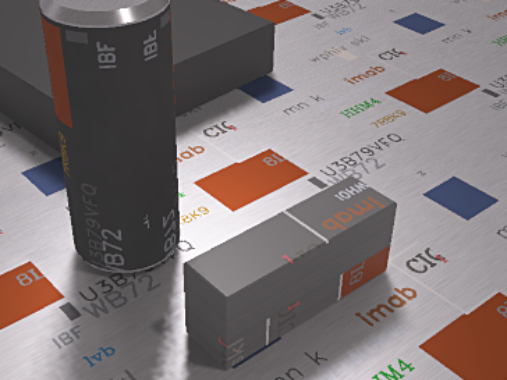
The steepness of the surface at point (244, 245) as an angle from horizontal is 0 degrees.
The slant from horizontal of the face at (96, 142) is 90 degrees.
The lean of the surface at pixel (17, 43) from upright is 90 degrees.
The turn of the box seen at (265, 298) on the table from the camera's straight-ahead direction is 48 degrees.
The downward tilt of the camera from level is 36 degrees.
